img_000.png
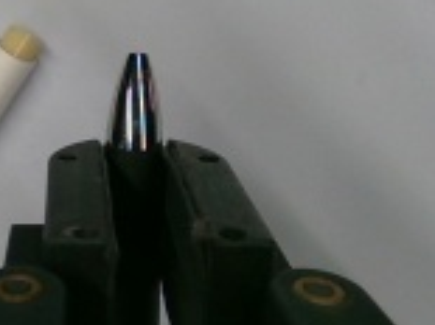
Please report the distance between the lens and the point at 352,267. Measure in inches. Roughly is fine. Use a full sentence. In this image, the depth of the point at 352,267 is roughly 7 inches.
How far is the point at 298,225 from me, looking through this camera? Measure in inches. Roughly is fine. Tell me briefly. The point at 298,225 sits 7 inches from the camera.
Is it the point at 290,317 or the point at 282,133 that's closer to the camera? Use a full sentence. Between the point at 290,317 and the point at 282,133, the one more in the foreground is the point at 290,317.
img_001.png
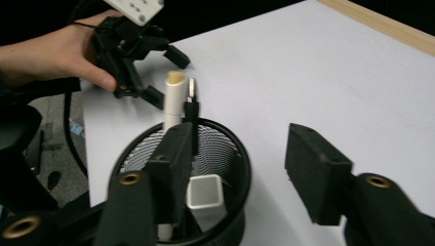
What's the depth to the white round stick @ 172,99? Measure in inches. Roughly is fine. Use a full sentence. The white round stick @ 172,99 has a depth from the camera of 6 inches.
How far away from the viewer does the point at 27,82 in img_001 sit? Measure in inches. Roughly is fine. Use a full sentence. The range from the camera to the point at 27,82 in img_001 is 11 inches.
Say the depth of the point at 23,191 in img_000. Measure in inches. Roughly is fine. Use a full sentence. Measured from the camera, the point at 23,191 in img_000 is 6 inches away.
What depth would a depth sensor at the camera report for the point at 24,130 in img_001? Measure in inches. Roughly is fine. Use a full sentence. In camera coordinates, the point at 24,130 in img_001 has a depth of 12 inches.
